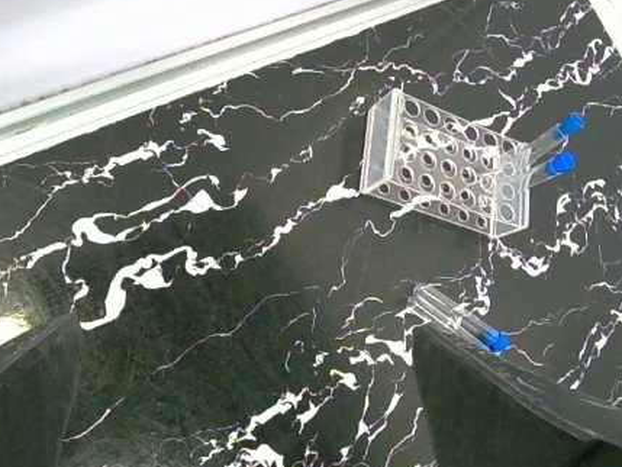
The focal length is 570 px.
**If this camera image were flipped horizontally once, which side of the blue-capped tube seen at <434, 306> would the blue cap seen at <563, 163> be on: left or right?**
Left

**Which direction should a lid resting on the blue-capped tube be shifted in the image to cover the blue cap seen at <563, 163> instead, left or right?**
Right

